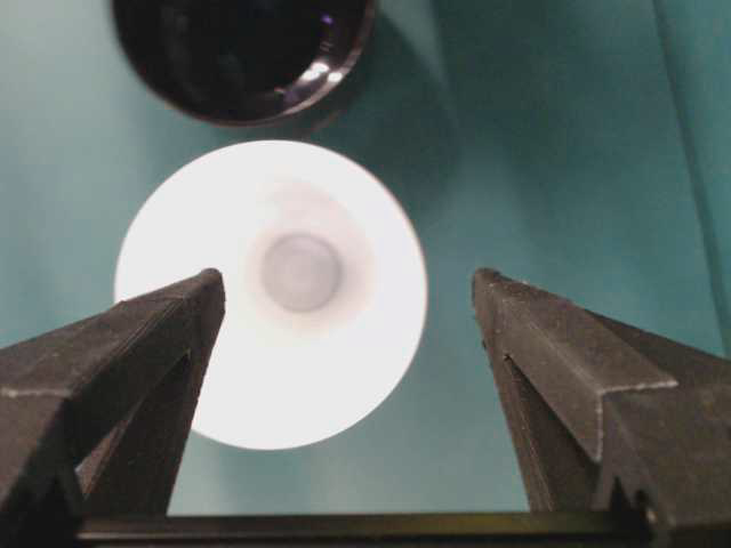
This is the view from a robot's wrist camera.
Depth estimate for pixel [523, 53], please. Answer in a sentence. Relative to the camera, pixel [523, 53] sits at a depth of 25.5cm.
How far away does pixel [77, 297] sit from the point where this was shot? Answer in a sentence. The depth at pixel [77, 297] is 26.8cm.
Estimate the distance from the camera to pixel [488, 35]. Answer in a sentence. Pixel [488, 35] is at a depth of 25.4cm.
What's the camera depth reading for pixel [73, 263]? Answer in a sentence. The estimated depth of pixel [73, 263] from the camera is 26.7cm.
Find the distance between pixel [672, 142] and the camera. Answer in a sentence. Along the camera's viewing axis, pixel [672, 142] is 25.7cm out.
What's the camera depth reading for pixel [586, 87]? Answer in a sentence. The distance between the lens and pixel [586, 87] is 25.6cm.
